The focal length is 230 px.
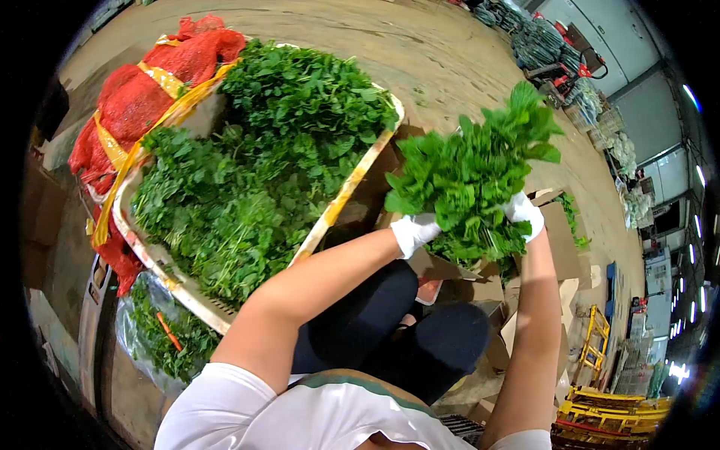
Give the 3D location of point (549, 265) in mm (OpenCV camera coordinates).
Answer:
(271, 53, 262)

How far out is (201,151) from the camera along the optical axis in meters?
0.366

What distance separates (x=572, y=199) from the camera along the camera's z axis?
19.72 inches

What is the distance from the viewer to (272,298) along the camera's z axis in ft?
0.794

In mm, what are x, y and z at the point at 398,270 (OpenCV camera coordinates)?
(49, 62, 355)

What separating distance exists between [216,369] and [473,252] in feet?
1.199

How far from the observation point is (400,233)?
30.8 cm

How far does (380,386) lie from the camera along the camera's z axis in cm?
21.8

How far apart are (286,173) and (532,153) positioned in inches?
19.97

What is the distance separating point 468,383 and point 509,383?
0.753 meters

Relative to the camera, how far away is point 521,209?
10.85 inches

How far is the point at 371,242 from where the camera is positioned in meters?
0.300

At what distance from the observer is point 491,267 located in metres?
0.645

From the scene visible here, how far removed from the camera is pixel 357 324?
34.7 cm

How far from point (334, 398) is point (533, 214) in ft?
1.137

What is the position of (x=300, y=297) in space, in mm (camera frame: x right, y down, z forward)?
(-78, 79, 254)
